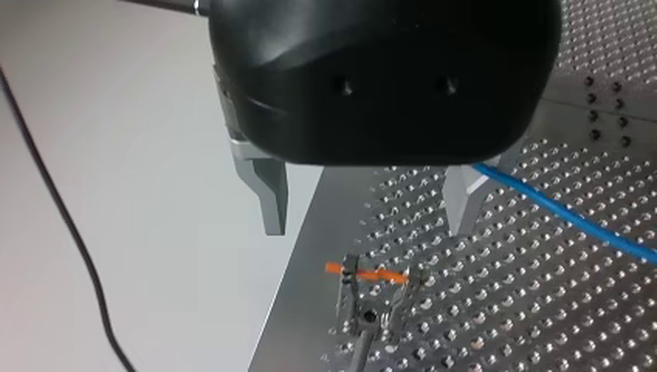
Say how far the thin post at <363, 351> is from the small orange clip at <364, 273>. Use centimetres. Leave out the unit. 7.5
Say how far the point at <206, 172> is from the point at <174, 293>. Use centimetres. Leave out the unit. 12.9
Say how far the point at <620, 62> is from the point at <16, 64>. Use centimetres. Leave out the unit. 71.4
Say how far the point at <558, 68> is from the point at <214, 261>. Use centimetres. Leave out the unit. 44.8
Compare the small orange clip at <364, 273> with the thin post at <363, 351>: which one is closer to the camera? small orange clip
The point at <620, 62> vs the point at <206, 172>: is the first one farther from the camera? Yes
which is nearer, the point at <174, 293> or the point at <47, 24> point at <174, 293>
